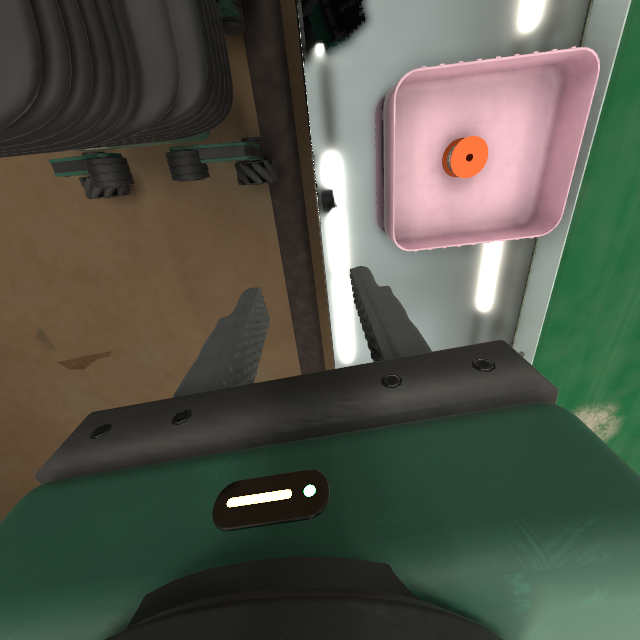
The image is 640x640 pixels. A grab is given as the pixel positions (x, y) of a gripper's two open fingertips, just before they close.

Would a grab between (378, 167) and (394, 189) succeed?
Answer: No

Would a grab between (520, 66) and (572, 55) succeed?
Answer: No

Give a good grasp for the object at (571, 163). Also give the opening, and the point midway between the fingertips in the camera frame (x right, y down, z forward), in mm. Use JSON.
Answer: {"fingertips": [[482, 101], [500, 31]], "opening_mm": 49, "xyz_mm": [152, -224, 267]}

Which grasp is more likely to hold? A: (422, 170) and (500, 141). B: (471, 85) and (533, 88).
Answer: A

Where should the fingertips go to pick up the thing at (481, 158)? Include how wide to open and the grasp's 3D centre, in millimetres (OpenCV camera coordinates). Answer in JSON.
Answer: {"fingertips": [[455, 188], [466, 124]], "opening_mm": 58, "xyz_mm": [144, -166, 306]}

